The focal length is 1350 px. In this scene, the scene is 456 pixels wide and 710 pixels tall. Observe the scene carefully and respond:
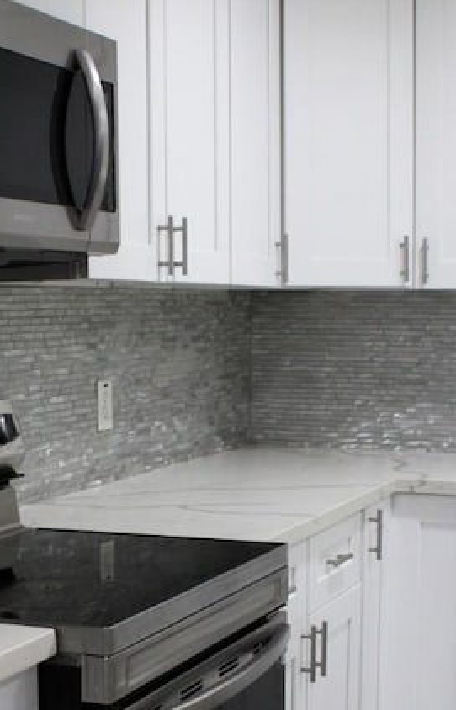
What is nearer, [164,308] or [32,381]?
[32,381]

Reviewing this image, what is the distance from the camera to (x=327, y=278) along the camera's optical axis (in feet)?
11.7

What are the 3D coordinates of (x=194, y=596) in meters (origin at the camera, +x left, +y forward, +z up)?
(0.05, 2.02, -0.37)

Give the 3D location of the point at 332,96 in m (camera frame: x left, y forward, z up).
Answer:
(-0.27, 3.58, 0.66)

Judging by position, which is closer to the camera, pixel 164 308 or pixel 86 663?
pixel 86 663

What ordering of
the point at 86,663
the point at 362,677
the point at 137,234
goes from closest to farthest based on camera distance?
the point at 86,663 < the point at 137,234 < the point at 362,677

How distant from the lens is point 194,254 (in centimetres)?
296

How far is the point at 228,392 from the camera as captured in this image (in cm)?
395

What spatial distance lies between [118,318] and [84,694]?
5.08ft

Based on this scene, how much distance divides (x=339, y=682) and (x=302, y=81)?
1.52m

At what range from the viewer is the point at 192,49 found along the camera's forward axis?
297 cm

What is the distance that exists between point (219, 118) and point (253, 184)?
0.86 ft

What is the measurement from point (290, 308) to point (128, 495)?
1232 mm

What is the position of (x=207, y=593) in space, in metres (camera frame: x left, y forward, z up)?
(0.03, 2.07, -0.37)

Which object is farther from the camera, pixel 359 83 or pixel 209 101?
pixel 359 83

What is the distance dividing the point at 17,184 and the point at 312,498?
1.17 meters

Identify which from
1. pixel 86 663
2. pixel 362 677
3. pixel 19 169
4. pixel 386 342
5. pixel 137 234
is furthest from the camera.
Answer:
pixel 386 342

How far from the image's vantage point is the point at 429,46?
3.65 m

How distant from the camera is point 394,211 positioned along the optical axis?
3639 mm

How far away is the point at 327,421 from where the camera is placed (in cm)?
405

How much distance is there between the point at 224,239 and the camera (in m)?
3.14

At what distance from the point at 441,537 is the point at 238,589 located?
1317mm

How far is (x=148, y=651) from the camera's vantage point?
1878 mm
